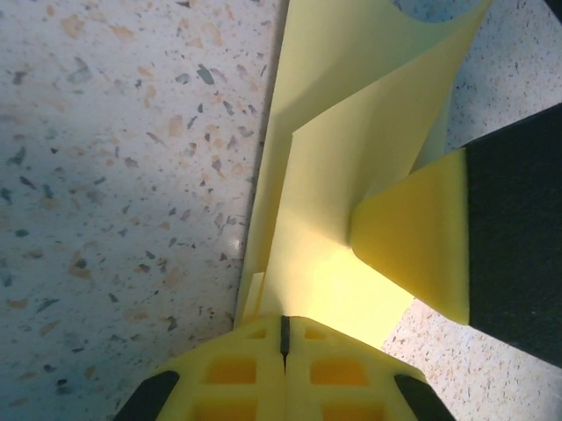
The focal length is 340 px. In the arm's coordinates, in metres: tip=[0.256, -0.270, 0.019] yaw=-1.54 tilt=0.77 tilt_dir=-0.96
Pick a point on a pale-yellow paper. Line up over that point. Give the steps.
Pale-yellow paper: at (351, 175)
Where the gripper would land: (266, 324)
Gap right in the image ≈ 0.028 m
Gap up in the image ≈ 0.043 m
Image right, in the arm's axes = (cos(yaw), sin(yaw)) = (cos(-1.54), sin(-1.54)) = (0.031, -1.000)
Image up, in the arm's axes = (-sin(yaw), cos(yaw)) = (1.000, 0.031)
Move = gap right × image right + gap up × image up = 0.028 × (0.031, -1.000) + 0.043 × (1.000, 0.031) = (0.044, -0.027) m
New position = tip + move = (0.256, -0.270) + (0.044, -0.027) = (0.300, -0.297) m
Distance to move = √(0.044² + (-0.027)²) = 0.052 m
Already lined up (within 0.02 m)? 0.052 ≥ 0.02, so no
